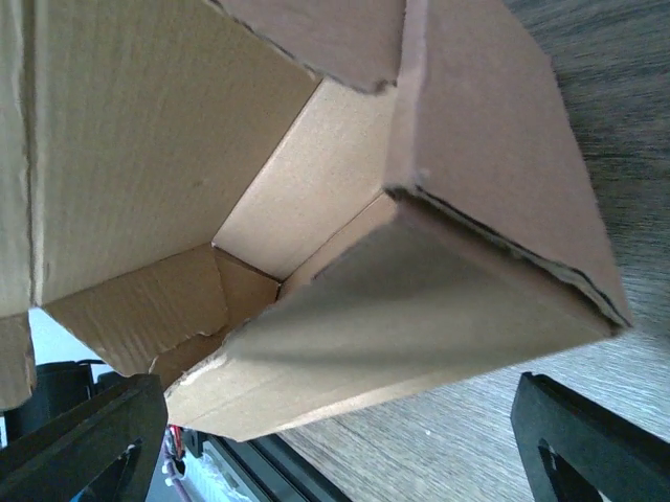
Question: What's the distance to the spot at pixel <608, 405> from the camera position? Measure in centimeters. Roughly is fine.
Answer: about 12 cm

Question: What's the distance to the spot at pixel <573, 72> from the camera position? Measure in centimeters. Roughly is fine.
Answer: about 12 cm

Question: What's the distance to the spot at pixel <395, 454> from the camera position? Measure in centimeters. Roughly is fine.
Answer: about 19 cm

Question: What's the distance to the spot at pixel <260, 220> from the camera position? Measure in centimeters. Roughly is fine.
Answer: about 20 cm

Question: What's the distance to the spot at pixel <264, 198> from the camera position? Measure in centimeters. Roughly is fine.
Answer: about 19 cm

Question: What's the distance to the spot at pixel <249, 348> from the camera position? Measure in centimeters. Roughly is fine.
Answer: about 9 cm

